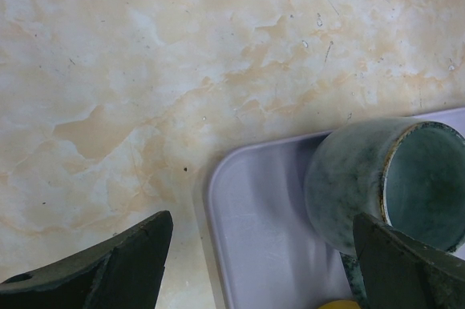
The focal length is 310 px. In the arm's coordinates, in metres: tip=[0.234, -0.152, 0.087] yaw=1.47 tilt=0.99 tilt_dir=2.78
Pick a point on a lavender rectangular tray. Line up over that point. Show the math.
Lavender rectangular tray: pixel (281, 271)
Where the gripper would land: (225, 215)
Offset right in the image ≈ 0.044 m
Offset up in the image ≈ -0.043 m
Image right, in the arm's axes = (cos(yaw), sin(yaw)) = (cos(1.47), sin(1.47)) = (0.101, 0.995)
Image up, in the arm's axes = (-sin(yaw), cos(yaw)) = (-0.995, 0.101)
Move = offset right · image right + offset up · image up = 0.044 · (0.101, 0.995) + (-0.043) · (-0.995, 0.101) = (0.047, 0.039) m
Target = tip + move = (0.234, -0.152) + (0.047, 0.039) = (0.281, -0.113) m
Distance to move = √(0.047² + 0.039²) = 0.061 m
Lined up already (within 0.02 m)? 0.061 ≥ 0.02, so no
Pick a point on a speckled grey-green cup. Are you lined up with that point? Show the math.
Speckled grey-green cup: pixel (406, 171)
Where the gripper would land: (225, 215)
Offset right in the image ≈ 0.128 m
Offset up in the image ≈ 0.031 m
Image right, in the arm's axes = (cos(yaw), sin(yaw)) = (cos(1.47), sin(1.47)) = (0.101, 0.995)
Image up, in the arm's axes = (-sin(yaw), cos(yaw)) = (-0.995, 0.101)
Move = offset right · image right + offset up · image up = 0.128 · (0.101, 0.995) + 0.031 · (-0.995, 0.101) = (-0.018, 0.130) m
Target = tip + move = (0.234, -0.152) + (-0.018, 0.130) = (0.216, -0.022) m
Distance to move = √((-0.018)² + 0.130²) = 0.131 m
Lined up (within 0.02 m)? 0.131 ≥ 0.02, so no
